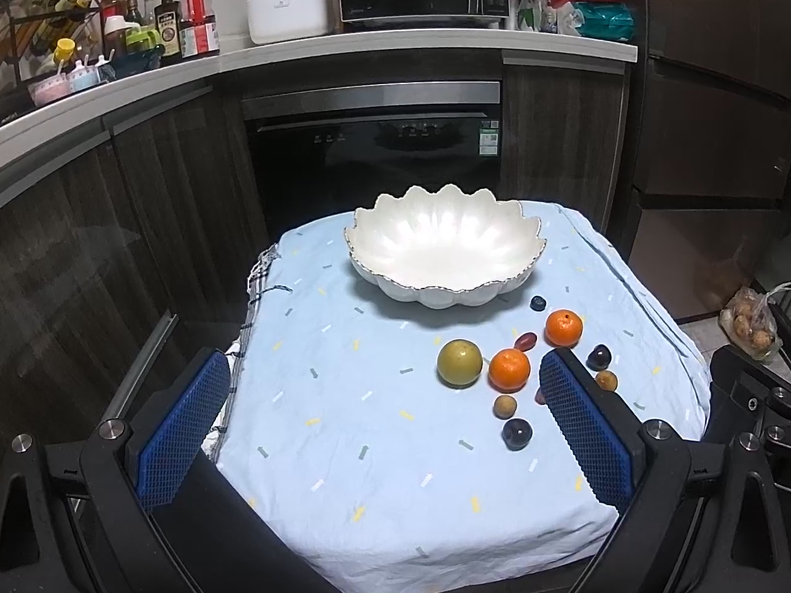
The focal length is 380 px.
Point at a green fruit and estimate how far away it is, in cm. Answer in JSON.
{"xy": [458, 361], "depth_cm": 36.1}
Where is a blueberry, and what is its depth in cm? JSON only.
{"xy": [517, 433], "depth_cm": 29.6}
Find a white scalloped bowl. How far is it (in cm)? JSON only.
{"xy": [448, 247], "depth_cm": 59.9}
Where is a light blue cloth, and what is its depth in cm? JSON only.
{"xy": [387, 474], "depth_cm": 29.0}
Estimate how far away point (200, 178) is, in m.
0.70
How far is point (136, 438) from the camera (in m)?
0.06
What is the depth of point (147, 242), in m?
0.52
